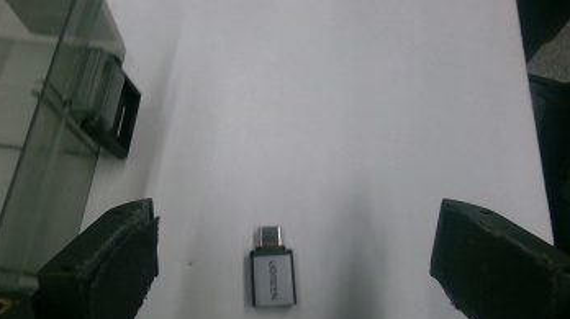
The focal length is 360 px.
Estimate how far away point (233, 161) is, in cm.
13.6
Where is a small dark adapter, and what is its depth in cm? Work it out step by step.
Position in the image: (272, 257)
Edge pixels: (270, 228), (274, 306)
Size in the image = sqrt((274 - 270)^2 + (306 - 228)^2) = 78 px
True size: about 2.7 cm
Depth = focal length * true size / size in the image = 360 * 2.7 / 78 = 12.5 cm
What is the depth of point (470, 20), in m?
0.161
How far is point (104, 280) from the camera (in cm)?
6.6
